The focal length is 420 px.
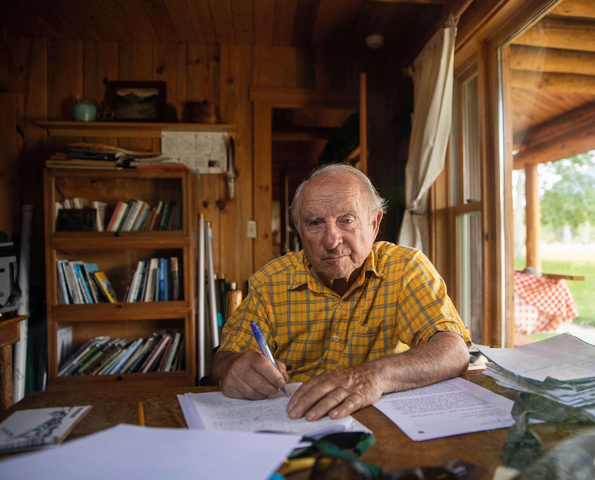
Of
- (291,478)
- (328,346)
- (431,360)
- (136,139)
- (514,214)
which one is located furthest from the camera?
(136,139)

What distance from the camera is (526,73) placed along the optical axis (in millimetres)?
1850

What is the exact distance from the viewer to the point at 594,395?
702 mm

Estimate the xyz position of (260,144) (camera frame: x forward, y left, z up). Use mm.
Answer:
(3010, 263, 680)

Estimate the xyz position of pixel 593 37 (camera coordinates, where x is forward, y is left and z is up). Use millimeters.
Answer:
(1410, -987, 672)

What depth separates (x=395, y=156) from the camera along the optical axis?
9.80 ft

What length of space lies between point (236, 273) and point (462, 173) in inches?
63.2

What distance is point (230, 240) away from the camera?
9.74 feet

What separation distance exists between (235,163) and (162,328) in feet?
3.98

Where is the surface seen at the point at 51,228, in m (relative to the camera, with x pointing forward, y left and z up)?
(2.44, 1.41, 0.07)

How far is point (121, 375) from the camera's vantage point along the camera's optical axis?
249 cm

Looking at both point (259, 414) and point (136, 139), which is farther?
point (136, 139)

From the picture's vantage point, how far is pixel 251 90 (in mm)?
2990

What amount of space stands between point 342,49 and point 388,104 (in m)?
0.52

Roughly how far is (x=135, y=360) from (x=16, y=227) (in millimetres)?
1207

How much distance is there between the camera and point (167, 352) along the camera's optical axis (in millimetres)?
2580

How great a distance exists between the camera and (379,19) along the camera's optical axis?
8.63 ft

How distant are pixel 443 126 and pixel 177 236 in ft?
5.30

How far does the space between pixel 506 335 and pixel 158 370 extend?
6.33ft

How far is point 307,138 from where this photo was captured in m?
4.77

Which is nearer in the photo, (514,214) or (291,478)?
(291,478)

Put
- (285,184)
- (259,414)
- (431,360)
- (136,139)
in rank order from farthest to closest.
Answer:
(285,184) → (136,139) → (431,360) → (259,414)

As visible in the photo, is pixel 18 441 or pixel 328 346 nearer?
pixel 18 441
